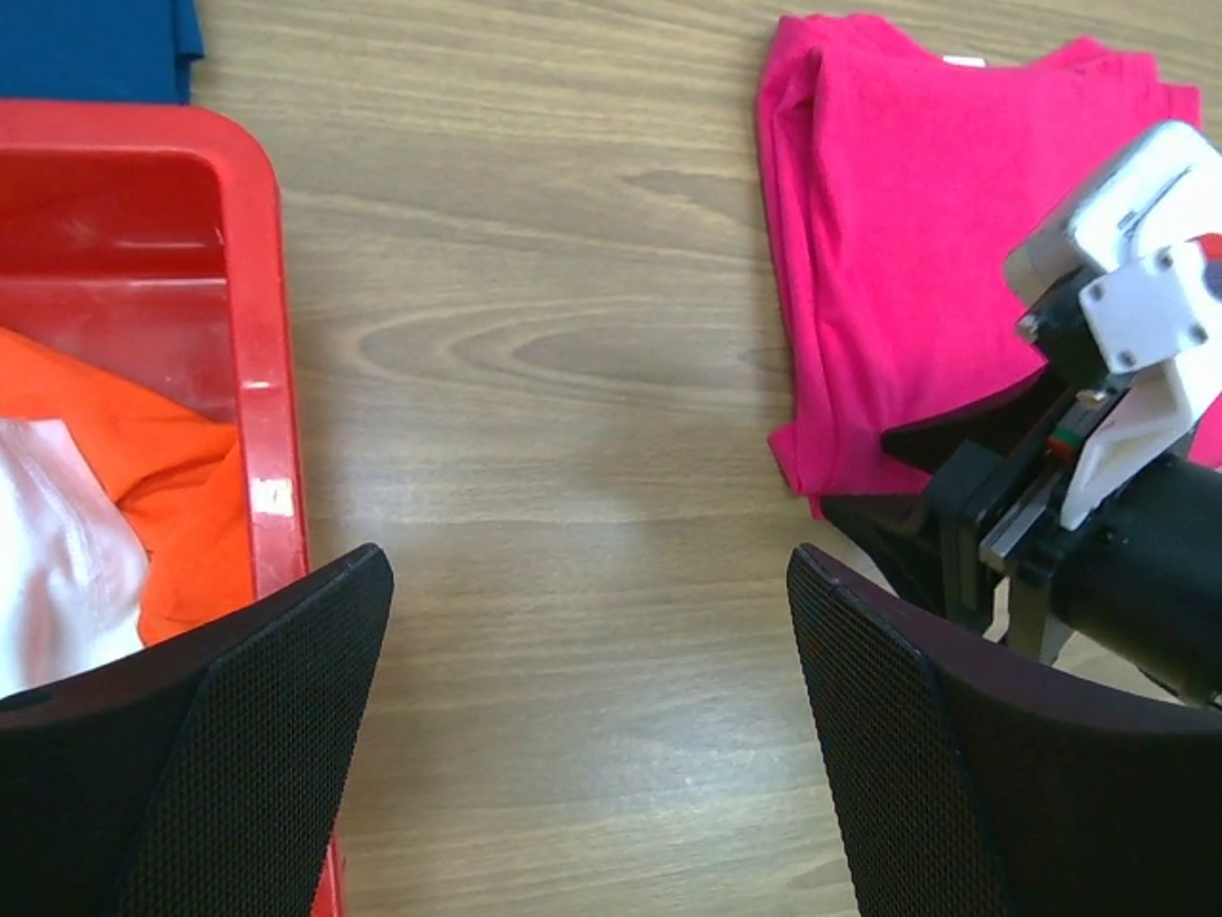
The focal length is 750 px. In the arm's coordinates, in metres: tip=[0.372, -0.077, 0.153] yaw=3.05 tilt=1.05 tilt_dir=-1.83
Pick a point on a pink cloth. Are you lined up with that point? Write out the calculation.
Pink cloth: pixel (909, 167)
Where the gripper would land, going straight down: (494, 571)
Offset right in the picture ≈ 0.174 m
Offset up in the picture ≈ 0.177 m
Picture right, in the arm's axes = (cos(yaw), sin(yaw)) = (cos(3.05), sin(3.05)) = (-0.996, 0.091)
Picture up, in the arm's axes = (-sin(yaw), cos(yaw)) = (-0.091, -0.996)
Move = offset right × picture right + offset up × picture up = 0.174 × (-0.996, 0.091) + 0.177 × (-0.091, -0.996) = (-0.189, -0.160) m
Target = tip + move = (0.372, -0.077) + (-0.189, -0.160) = (0.183, -0.237) m
Length of the move = √((-0.189)² + (-0.160)²) = 0.248 m
Lined up (within 0.02 m)? 0.248 ≥ 0.02, so no
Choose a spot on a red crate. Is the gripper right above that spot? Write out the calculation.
Red crate: pixel (142, 253)
Where the gripper would land, going straight down: (494, 571)
Offset right in the picture ≈ -0.116 m
Offset up in the picture ≈ 0.098 m
Picture right, in the arm's axes = (cos(yaw), sin(yaw)) = (cos(3.05), sin(3.05)) = (-0.996, 0.091)
Picture up, in the arm's axes = (-sin(yaw), cos(yaw)) = (-0.091, -0.996)
Move = offset right × picture right + offset up × picture up = -0.116 × (-0.996, 0.091) + 0.098 × (-0.091, -0.996) = (0.107, -0.108) m
Target = tip + move = (0.372, -0.077) + (0.107, -0.108) = (0.479, -0.185) m
Length of the move = √(0.107² + (-0.108)²) = 0.152 m
Lined up (within 0.02 m)? 0.152 ≥ 0.02, so no
